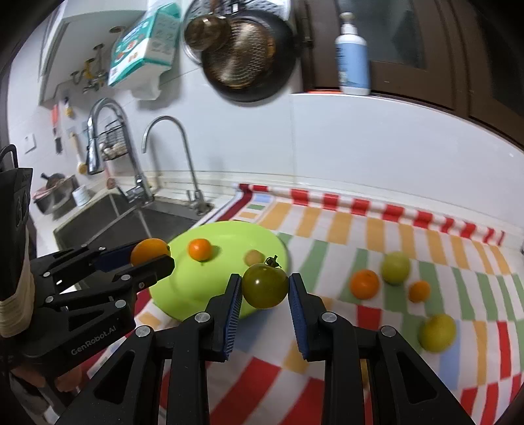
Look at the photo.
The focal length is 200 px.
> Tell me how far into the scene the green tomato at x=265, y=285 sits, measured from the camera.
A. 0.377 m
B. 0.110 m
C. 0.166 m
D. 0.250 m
B
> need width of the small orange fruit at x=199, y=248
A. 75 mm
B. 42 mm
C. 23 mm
B
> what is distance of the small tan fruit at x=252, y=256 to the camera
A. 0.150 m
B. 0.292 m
B
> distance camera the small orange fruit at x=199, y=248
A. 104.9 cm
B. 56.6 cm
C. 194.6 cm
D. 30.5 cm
D
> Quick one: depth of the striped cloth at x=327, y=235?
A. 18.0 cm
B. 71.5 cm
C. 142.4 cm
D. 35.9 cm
D
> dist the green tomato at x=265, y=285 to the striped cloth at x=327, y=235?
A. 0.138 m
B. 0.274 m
B
